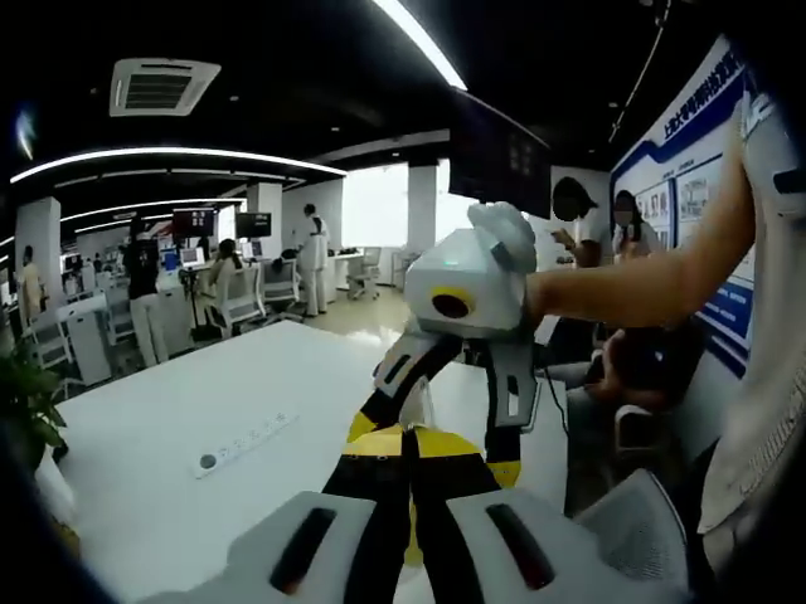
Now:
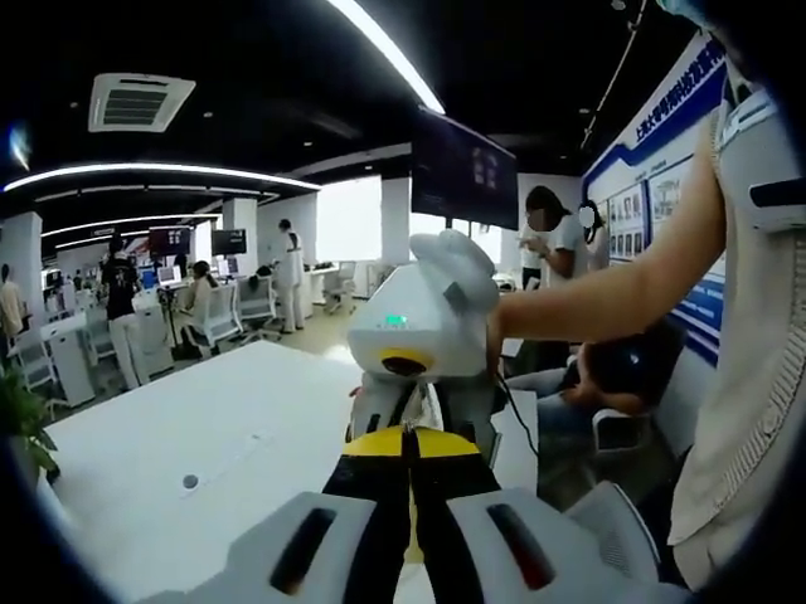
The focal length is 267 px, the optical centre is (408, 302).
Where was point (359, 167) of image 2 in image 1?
[386, 154]
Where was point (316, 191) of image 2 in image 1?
[342, 177]
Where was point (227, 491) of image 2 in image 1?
[244, 472]
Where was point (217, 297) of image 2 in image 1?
[240, 279]
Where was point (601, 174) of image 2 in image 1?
[629, 169]
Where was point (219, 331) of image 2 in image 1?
[240, 313]
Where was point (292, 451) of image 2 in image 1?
[317, 431]
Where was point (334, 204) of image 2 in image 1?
[360, 190]
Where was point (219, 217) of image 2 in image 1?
[243, 201]
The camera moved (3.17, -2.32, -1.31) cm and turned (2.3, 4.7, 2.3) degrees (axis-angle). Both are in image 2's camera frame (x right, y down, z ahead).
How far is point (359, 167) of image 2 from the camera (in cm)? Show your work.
In image 1: (386, 154)
Lens distortion: too large to triangulate
Depth by eye ≈ 471.7 cm
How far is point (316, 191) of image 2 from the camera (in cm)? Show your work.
In image 1: (342, 177)
Lens distortion: too large to triangulate
Depth by eye ≈ 543.3 cm
